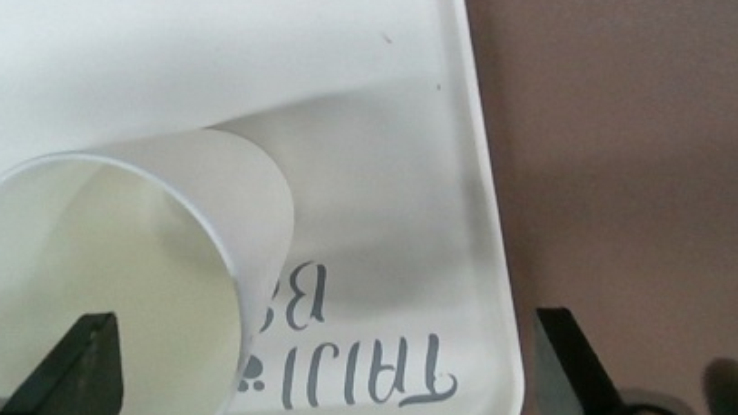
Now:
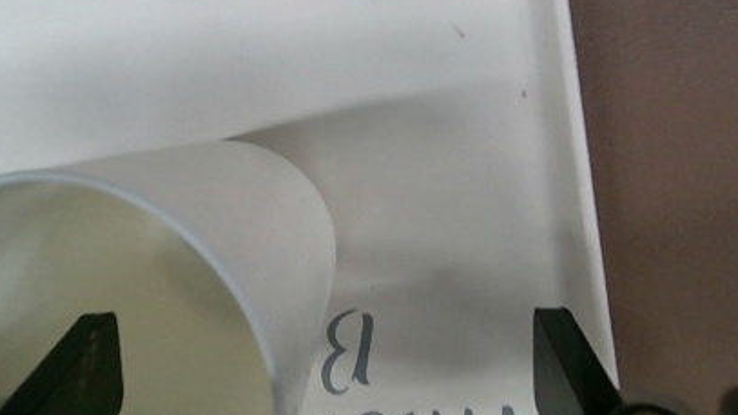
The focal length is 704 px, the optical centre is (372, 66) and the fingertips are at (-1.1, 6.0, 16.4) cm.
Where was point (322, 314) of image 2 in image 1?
[285, 265]
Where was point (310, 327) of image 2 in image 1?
[276, 275]
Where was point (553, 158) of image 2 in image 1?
[462, 138]
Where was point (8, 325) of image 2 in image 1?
[39, 271]
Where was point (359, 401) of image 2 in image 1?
[317, 334]
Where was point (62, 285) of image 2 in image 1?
[79, 242]
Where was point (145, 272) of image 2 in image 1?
[142, 236]
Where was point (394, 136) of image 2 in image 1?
[337, 123]
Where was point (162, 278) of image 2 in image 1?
[155, 240]
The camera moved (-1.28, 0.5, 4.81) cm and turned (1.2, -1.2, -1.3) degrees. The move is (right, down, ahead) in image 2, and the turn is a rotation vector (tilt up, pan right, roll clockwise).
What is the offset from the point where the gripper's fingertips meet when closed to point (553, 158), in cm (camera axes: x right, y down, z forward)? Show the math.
Same point in image 1: (462, 138)
Lens distortion: small
With the camera's turn undone = (462, 138) rotated by (-1.2, 1.2, 1.3) degrees = (475, 155)
Disparity in x = 475 - 553 = -78 px
Pixels from centre = 475 - 372 = 103 px
Depth = (focal length * move right - pixels from centre * move ahead) / disparity = (704 * (-1.28) - 103 * 4.81) / (-78) = (-901.12 - 495.43) / (-78) = -1396.55 / (-78) = 17.9 cm
Right of the camera = (x - centre x) * depth / focal length = (553 - 372) * 17.9 / 704 = 4.6 cm
Down from the camera = (y - centre y) * depth / focal length = (158 - 66) * 17.9 / 704 = 2.3 cm
From the fingertips = (right, down, depth) - fingertips = (4.6, 2.3, 17.9) - (-1.1, 6.0, 16.4) = (5.7, -3.7, 1.5) cm
If I closed now, would that point be between the fingertips? no
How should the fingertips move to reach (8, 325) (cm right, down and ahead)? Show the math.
Same point in image 1: (39, 271)
Lens distortion: small
With the camera's turn undone = (39, 271) rotated by (-1.2, 1.2, 1.3) degrees = (50, 278)
Disparity in y = 278 - 325 = -47 px
Pixels from centre = 278 - 66 = 212 px
Depth = (focal length * move down - pixels from centre * move ahead) / disparity = (704 * 0.5 - 212 * 4.81) / (-47) = (352 - 1019.72) / (-47) = -667.72 / (-47) = 14.2 cm
Right of the camera = (x - centre x) * depth / focal length = (8 - 372) * 14.2 / 704 = -7.3 cm
Down from the camera = (y - centre y) * depth / focal length = (325 - 66) * 14.2 / 704 = 5.2 cm
From the fingertips = (right, down, depth) - fingertips = (-7.3, 5.2, 14.2) - (-1.1, 6.0, 16.4) = (-6.2, -0.8, -2.2) cm
If I closed now, would that point be between the fingertips? no
